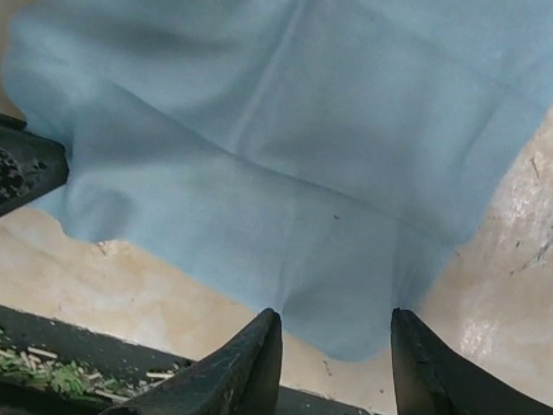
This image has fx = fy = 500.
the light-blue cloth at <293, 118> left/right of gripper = left
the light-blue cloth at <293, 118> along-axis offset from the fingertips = 0.03 m
